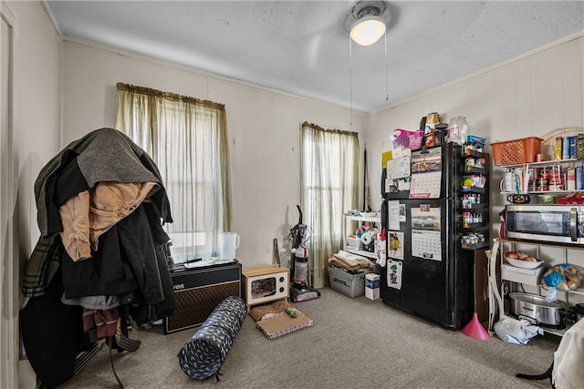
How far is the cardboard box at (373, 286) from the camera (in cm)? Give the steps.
Edge pixels: (372, 273), (372, 300)
Physical size ≈ 34.7 cm
Size in the image = 300 - 273 = 27 px
Focal length ≈ 270 px
Distance from the camera = focal length · physical size / size in the image = 270 · 34.7 / 27 = 347.0 cm
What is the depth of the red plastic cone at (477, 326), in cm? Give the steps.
Edge pixels: (473, 313), (488, 339)
Physical size ≈ 28.0 cm
Size in the image = √((488 - 473)² + (339 - 313)²) = 30 px
Distance from the camera = focal length · physical size / size in the image = 270 · 28.0 / 30 = 252.0 cm
